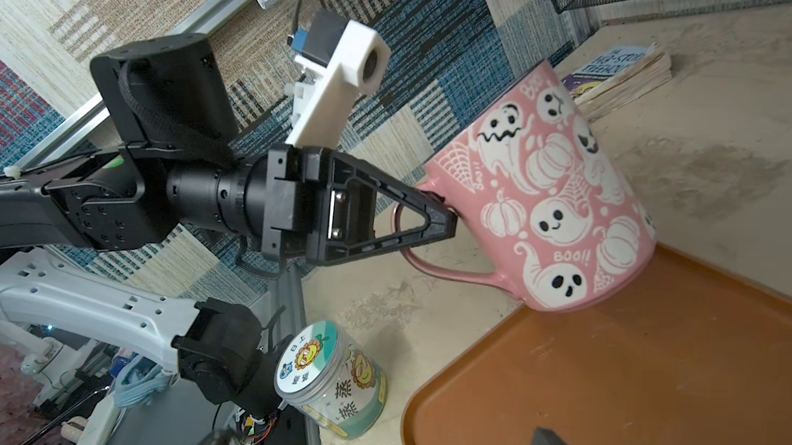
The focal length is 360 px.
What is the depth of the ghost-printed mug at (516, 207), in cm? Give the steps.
Actual size ≈ 11.0 cm
Opposite edges: (456, 136), (596, 302)
Apparent size = √((596 − 456)² + (302 − 136)²) = 217 px
Depth = focal length × actual size ÷ apparent size = 360 × 11.0 ÷ 217 = 18.2 cm
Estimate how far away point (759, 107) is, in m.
0.34
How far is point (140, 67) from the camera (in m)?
0.21
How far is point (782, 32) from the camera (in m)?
0.39
